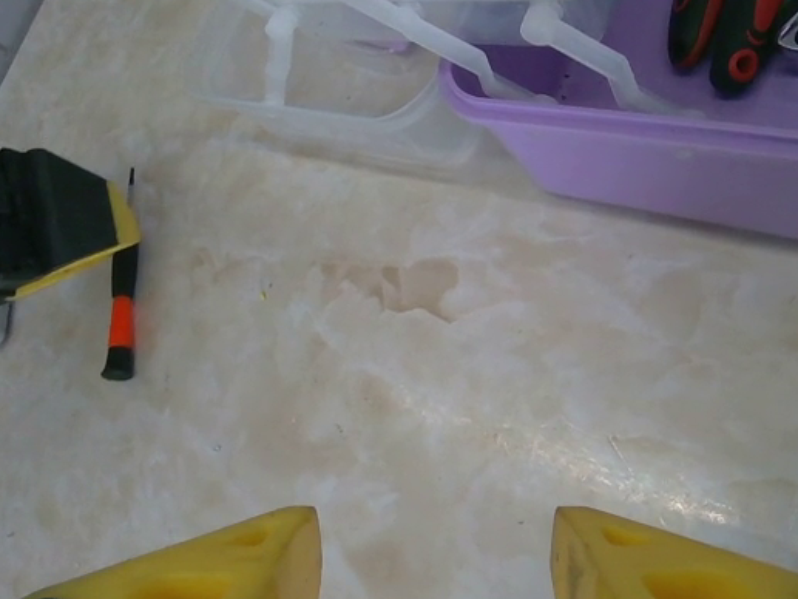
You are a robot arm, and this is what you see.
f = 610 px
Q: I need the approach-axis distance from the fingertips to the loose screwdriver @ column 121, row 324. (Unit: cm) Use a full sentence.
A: The forward offset of the loose screwdriver @ column 121, row 324 from the gripper's fingertips along the approach axis is 23.6 cm.
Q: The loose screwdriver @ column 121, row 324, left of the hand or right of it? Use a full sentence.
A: In the photo, the loose screwdriver @ column 121, row 324 is found to the left of the gripper.
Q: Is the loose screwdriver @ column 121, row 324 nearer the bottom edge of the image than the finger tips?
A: No.
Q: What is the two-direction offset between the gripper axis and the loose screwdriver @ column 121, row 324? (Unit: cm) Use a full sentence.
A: To center the loose screwdriver @ column 121, row 324 on the tool axis, the gripper moves 17.6 cm left and 8.6 cm down.
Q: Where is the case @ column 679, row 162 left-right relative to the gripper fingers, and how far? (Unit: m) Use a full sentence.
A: The sideways correction needed to align the end effector with the case @ column 679, row 162 is 0.070 m right.
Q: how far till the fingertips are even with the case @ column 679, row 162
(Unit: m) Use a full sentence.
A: Looking down the gripper's axis, the fingertips are behind the case @ column 679, row 162 by 0.104 m.
